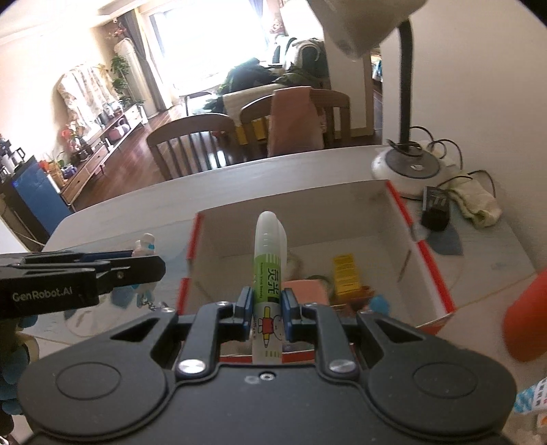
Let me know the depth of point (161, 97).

Point (161, 97) sits about 3.92m away.

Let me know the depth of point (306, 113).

Point (306, 113) sits about 0.91m away.

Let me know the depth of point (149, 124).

Point (149, 124) sits about 3.84m away.

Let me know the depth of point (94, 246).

Point (94, 246) sits about 0.54m away.

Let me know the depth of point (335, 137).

Point (335, 137) sits about 1.04m away.

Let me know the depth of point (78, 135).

Point (78, 135) sits about 2.45m away.

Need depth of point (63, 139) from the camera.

I'd say 2.31m.

